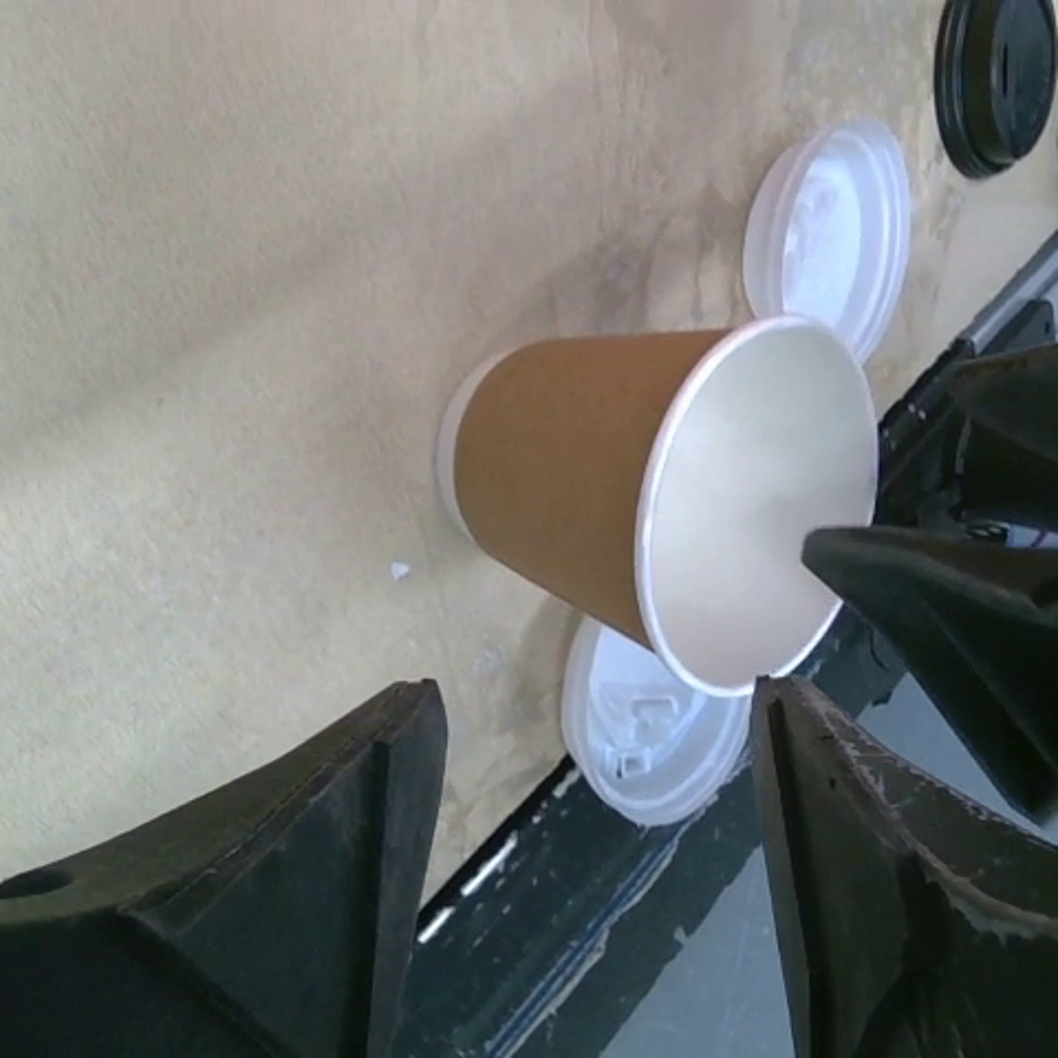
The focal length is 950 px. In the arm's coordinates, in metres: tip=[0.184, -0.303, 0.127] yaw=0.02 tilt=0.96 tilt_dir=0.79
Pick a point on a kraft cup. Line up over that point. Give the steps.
Kraft cup: at (653, 457)
Where the gripper would land: (263, 562)
Error right in the picture ≈ 0.039 m
Error up in the picture ≈ 0.031 m
Picture right, in the arm's axes = (cos(yaw), sin(yaw)) = (cos(0.02), sin(0.02)) = (1.000, 0.020)
Picture up, in the arm's axes = (-sin(yaw), cos(yaw)) = (-0.020, 1.000)
Move = error right · picture right + error up · picture up = 0.039 · (1.000, 0.020) + 0.031 · (-0.020, 1.000) = (0.038, 0.032) m
New position = tip + move = (0.184, -0.303) + (0.038, 0.032) = (0.222, -0.271) m
Distance to move = √(0.038² + 0.032²) = 0.050 m
Lined up before moving (within 0.02 m)? 0.050 ≥ 0.02, so no
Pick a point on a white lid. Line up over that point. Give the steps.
White lid: at (653, 732)
Where the gripper would land: (263, 562)
Error right in the picture ≈ 0.129 m
Error up in the picture ≈ -0.084 m
Picture right, in the arm's axes = (cos(yaw), sin(yaw)) = (cos(0.02), sin(0.02)) = (1.000, 0.020)
Picture up, in the arm's axes = (-sin(yaw), cos(yaw)) = (-0.020, 1.000)
Move = error right · picture right + error up · picture up = 0.129 · (1.000, 0.020) + (-0.084) · (-0.020, 1.000) = (0.131, -0.081) m
New position = tip + move = (0.184, -0.303) + (0.131, -0.081) = (0.315, -0.384) m
Distance to move = √(0.131² + (-0.081)²) = 0.154 m
Lined up before moving (within 0.02 m)? 0.154 ≥ 0.02, so no
